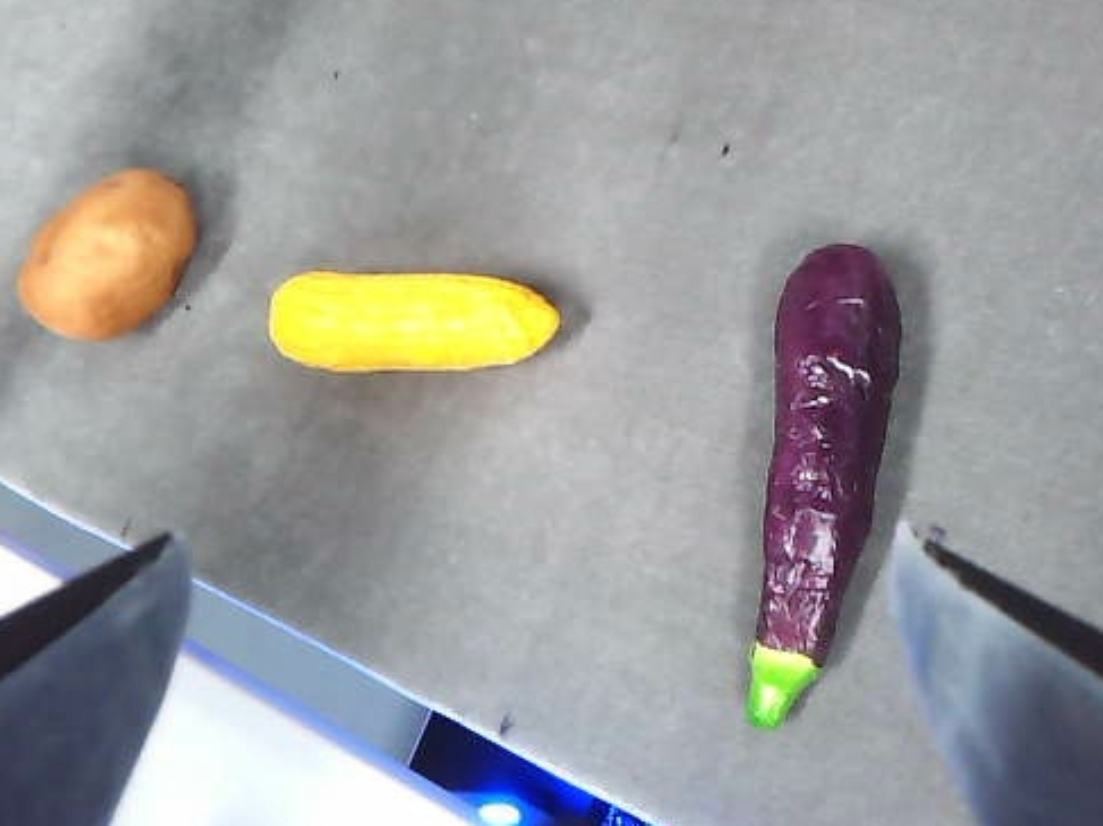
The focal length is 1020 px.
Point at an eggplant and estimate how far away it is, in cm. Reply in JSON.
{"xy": [830, 444], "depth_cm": 34.0}
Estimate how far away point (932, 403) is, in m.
0.367
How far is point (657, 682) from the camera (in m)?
0.377
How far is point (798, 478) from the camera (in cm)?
34.1
